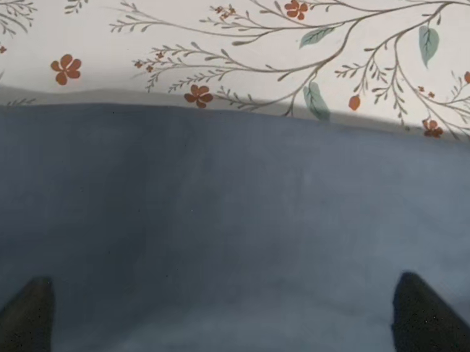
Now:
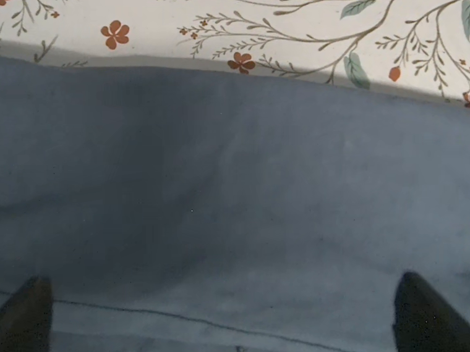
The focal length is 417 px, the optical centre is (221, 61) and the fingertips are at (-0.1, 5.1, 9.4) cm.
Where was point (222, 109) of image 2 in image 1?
[176, 145]
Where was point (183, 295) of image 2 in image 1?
out of view
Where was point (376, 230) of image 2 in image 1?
[337, 268]
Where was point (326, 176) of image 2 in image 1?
[285, 213]
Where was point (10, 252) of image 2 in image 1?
out of view
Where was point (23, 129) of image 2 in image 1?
out of view
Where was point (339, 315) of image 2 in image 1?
out of view
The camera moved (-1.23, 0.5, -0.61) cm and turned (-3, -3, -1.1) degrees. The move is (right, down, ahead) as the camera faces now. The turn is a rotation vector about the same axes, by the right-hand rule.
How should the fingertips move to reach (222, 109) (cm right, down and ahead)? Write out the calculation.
Same point in image 1: (176, 145)
Lens distortion: small
Without the rotation = (176, 145) rotated by (3, 3, 1.1) degrees = (197, 122)
Parallax in x = 197 − 222 = -25 px
Pixels from centre = 197 − 221 = -24 px
Depth = (focal length × move right − pixels from centre × move ahead) ÷ parallax = (417 × (-1.23) − (-24) × (-0.61)) ÷ (-25) = (-512.91 − 14.64) ÷ (-25) = -527.55 ÷ (-25) = 21.1 cm
Right of the camera ≈ 0.0 cm
Down from the camera ≈ 2.2 cm
From the fingertips = (right, down, depth) − fingertips = (0.0, 2.2, 21.1) − (-0.1, 5.1, 9.4) = (0.1, -2.9, 11.7) cm
Between the fingers? no
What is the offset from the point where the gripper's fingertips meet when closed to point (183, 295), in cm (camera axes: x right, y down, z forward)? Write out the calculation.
Same point in image 1: out of view, so can't triangulate
Depth ≈ 17.9 cm
Right of the camera ≈ -1.6 cm
Down from the camera ≈ 9.4 cm
From the fingertips = (right, down, depth) − fingertips = (-1.6, 9.4, 17.9) − (-0.1, 5.1, 9.4) = (-1.5, 4.3, 8.5) cm
Between the fingers? no
